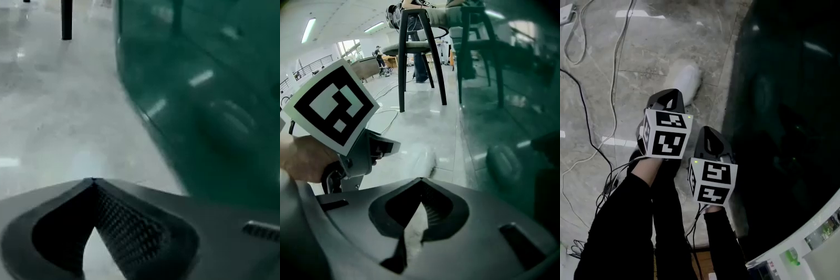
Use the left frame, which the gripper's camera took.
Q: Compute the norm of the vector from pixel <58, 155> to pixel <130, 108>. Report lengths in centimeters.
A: 20.6 cm
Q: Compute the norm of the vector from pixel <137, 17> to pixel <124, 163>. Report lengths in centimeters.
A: 28.4 cm
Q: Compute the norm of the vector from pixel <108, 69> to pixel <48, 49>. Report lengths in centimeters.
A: 19.2 cm
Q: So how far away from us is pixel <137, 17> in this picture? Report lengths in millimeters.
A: 272 mm
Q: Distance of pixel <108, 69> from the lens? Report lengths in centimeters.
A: 44.5 cm
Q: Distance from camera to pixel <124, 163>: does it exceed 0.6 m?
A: no
